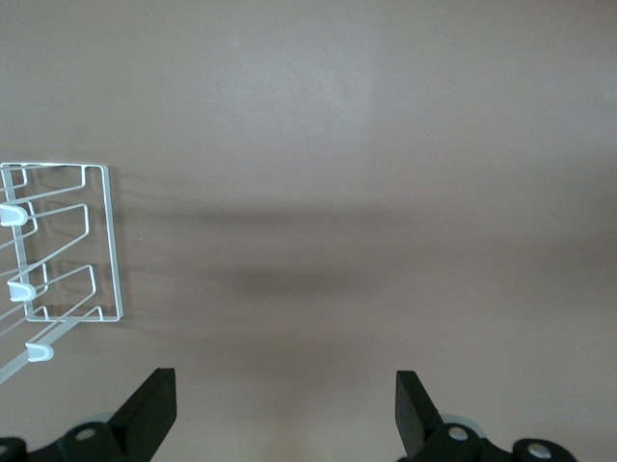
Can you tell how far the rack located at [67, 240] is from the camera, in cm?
52.7 cm.

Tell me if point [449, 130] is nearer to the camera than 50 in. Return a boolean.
True

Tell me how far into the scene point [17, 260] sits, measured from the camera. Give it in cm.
52.5 cm.

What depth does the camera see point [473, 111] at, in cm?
49.6 cm.

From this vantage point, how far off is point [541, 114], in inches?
19.7 in.

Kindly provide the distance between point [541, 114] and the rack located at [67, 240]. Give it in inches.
26.8 in.

